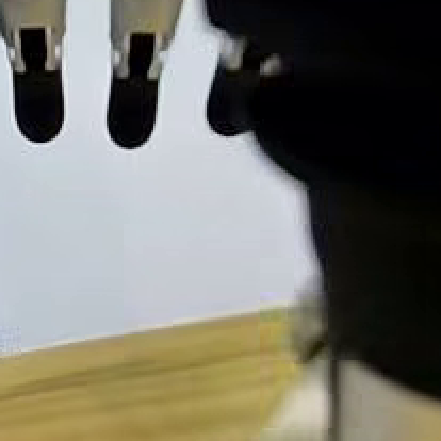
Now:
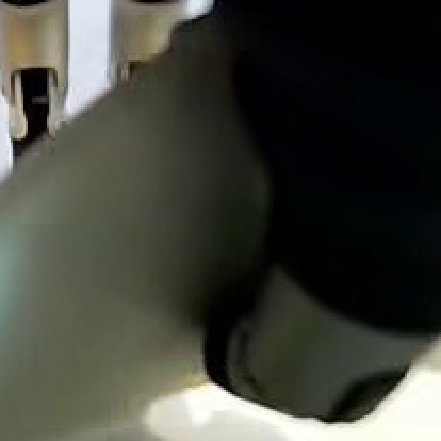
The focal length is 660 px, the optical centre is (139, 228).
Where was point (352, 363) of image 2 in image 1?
on the gripper
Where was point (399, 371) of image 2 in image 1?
on the gripper
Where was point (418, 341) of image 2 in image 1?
on the gripper
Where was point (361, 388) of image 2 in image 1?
on the gripper
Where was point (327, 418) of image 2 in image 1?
on the gripper
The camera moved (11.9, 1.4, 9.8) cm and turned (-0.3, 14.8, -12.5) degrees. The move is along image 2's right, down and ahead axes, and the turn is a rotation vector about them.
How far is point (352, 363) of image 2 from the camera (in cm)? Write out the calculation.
In image 1: it moves with the camera, so can't triangulate
Estimated depth ≈ 7.2 cm
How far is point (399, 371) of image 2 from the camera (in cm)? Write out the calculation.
In image 1: it moves with the camera, so can't triangulate
Estimated depth ≈ 7.3 cm
